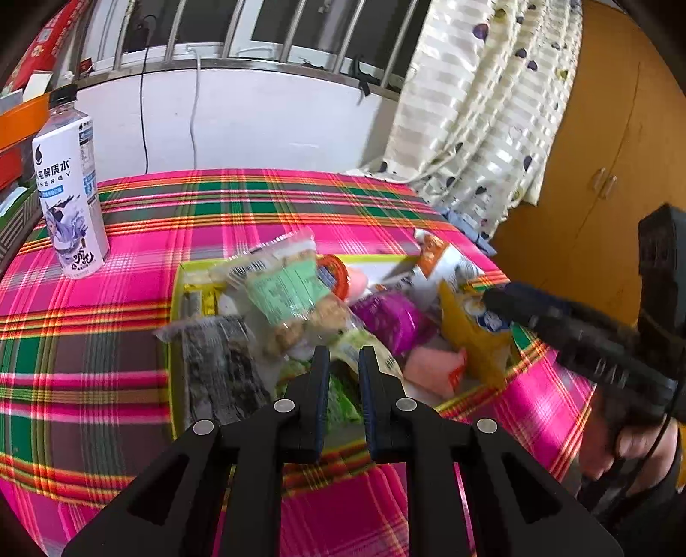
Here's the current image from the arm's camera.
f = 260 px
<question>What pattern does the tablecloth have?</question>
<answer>The tablecloth has a bright plaid pattern with pink, green, yellow and dark bands.</answer>
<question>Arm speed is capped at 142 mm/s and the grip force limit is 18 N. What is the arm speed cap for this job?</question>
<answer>142 mm/s</answer>
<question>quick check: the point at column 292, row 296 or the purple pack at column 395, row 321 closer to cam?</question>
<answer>Checking the point at column 292, row 296 against the purple pack at column 395, row 321, the one with less depth is the point at column 292, row 296.</answer>
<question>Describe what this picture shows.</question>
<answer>A black gripper points toward a shallow container of assorted packaged items on a table, with a bottle to the left, a window and curtain behind, and a hand holding another black device at the right.</answer>
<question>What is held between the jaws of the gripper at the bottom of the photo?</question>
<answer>Nothing, the jaws are open</answer>
